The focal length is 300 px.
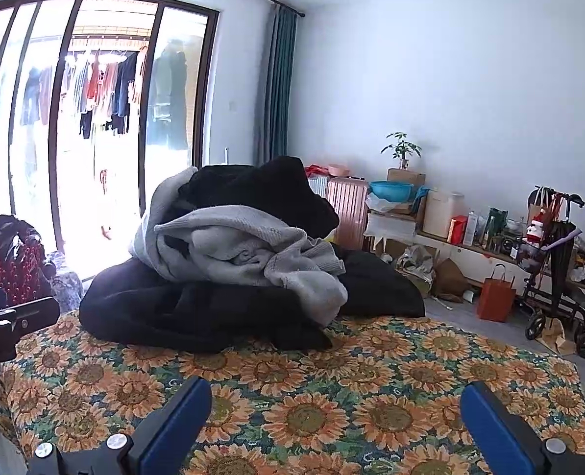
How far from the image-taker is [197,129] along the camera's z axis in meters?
2.534

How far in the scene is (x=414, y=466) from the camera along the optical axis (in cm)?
20.5

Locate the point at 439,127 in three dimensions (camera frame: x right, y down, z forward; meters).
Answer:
(1.180, -0.977, 2.204)

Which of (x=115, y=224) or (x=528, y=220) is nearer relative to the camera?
(x=528, y=220)

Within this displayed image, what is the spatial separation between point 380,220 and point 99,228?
2322mm

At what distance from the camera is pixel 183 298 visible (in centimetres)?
38.1

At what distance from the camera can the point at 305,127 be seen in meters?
2.983

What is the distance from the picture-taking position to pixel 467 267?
6.241ft

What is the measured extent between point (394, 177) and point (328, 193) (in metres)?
0.618

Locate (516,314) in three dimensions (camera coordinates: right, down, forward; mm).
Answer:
(1585, 491, 1663)

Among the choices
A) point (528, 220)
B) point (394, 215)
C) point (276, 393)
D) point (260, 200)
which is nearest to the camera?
point (276, 393)

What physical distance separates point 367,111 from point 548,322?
7.511 feet

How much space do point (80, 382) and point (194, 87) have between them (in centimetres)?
271.1

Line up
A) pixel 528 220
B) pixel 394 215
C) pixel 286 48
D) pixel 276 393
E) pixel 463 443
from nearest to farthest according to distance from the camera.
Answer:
pixel 463 443 → pixel 276 393 → pixel 528 220 → pixel 394 215 → pixel 286 48

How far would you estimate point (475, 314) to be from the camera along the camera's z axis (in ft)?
5.665

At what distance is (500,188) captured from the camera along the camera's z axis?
1975 millimetres

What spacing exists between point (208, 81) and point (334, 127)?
1.275m

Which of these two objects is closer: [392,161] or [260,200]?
[260,200]

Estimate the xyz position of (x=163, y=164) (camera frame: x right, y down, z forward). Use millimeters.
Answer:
(-1166, -692, 2499)

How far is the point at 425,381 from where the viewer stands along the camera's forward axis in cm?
32.4

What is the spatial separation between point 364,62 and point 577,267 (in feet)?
8.297

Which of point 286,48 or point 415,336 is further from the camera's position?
point 286,48

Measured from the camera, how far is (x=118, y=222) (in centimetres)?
235.3
